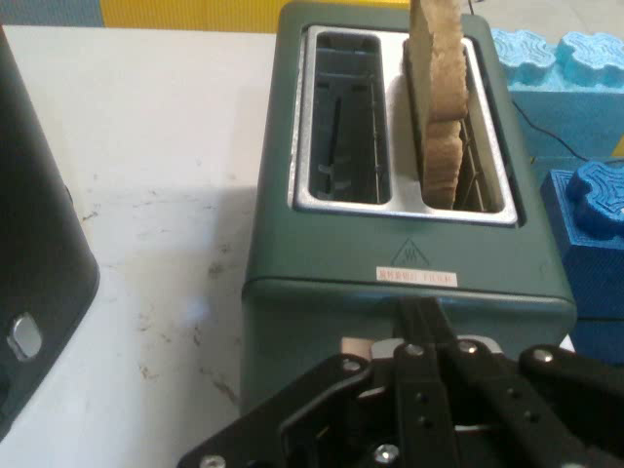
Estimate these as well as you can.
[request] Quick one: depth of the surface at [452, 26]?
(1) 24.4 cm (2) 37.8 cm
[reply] 1
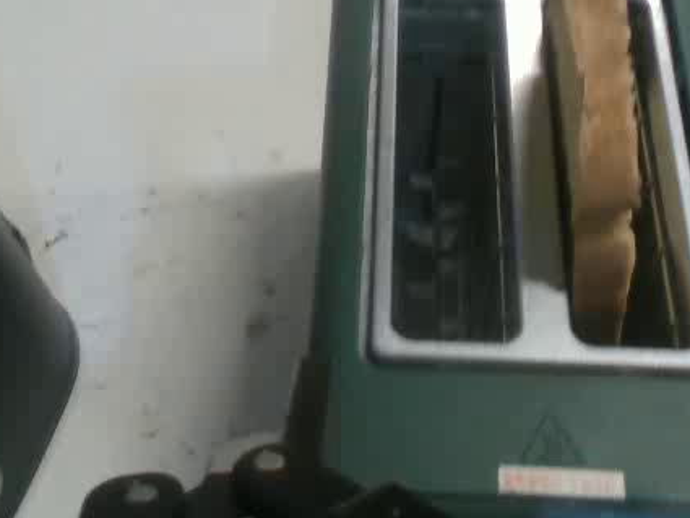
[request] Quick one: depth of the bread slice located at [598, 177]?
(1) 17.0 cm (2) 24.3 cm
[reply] 2
